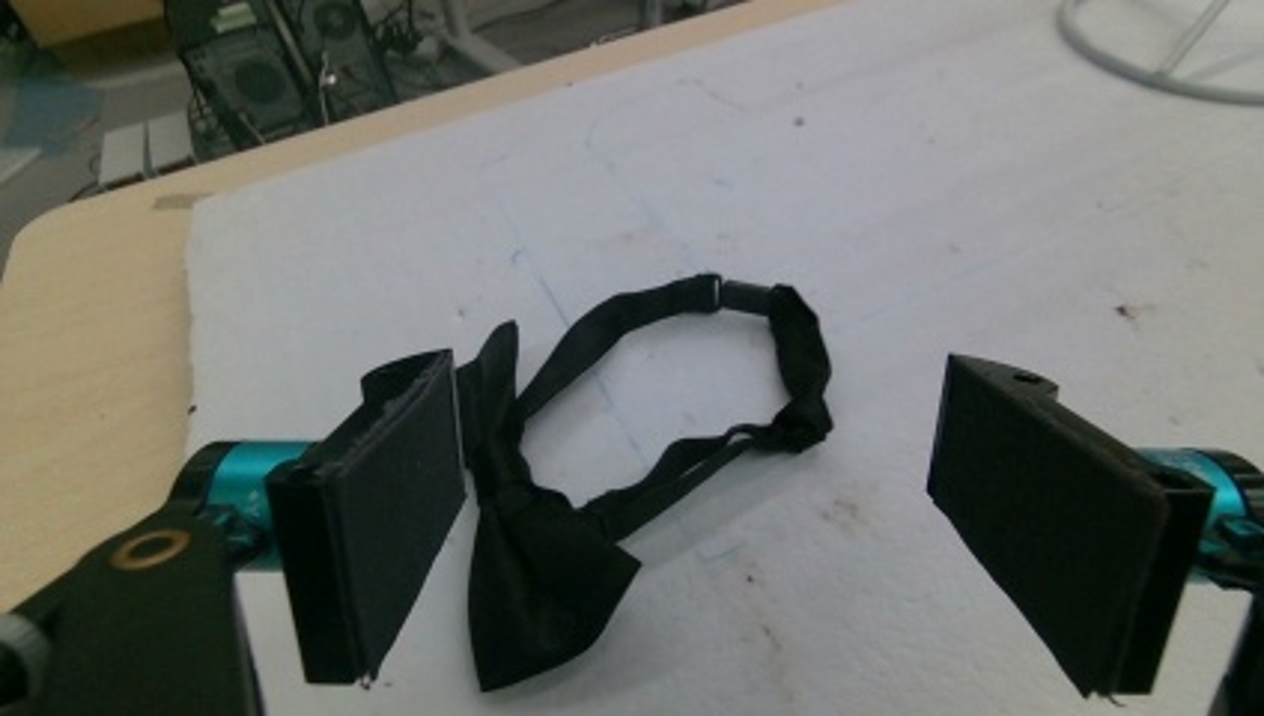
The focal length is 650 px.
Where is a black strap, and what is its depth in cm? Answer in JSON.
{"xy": [550, 571], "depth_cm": 16.0}
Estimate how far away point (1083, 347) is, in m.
0.209
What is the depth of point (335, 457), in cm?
7.0
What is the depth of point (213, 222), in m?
0.289
